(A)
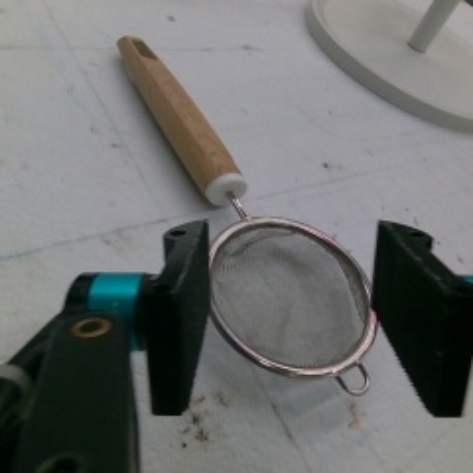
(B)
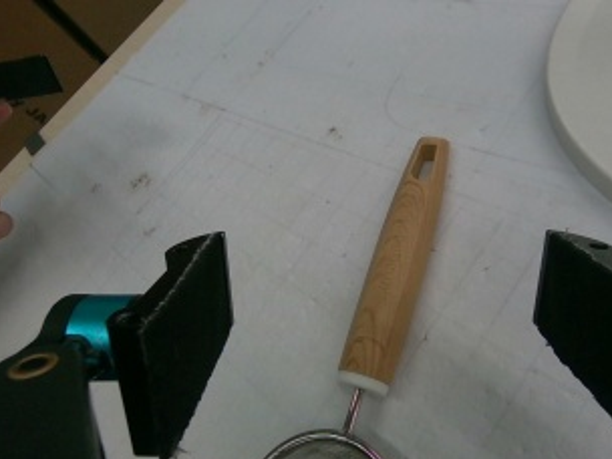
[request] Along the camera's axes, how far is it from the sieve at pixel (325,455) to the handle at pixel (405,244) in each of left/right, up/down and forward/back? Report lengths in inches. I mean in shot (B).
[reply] 1.3 in right, then 3.2 in up, then 0.5 in forward
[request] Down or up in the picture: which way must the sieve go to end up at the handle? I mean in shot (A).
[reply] up
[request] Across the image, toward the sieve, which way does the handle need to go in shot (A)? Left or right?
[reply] right
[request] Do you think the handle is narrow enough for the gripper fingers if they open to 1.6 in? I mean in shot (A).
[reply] yep
